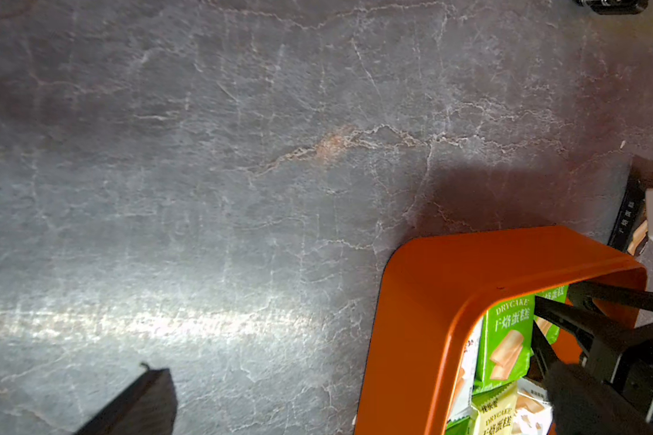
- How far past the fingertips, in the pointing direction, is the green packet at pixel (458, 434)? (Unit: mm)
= 86
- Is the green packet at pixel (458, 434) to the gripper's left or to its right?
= right
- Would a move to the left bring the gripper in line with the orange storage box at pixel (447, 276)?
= No
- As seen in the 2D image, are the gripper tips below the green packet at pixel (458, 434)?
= No
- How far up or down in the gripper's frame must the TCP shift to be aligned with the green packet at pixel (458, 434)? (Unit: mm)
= down: 165
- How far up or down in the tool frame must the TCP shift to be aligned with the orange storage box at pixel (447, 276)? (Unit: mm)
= down: 47
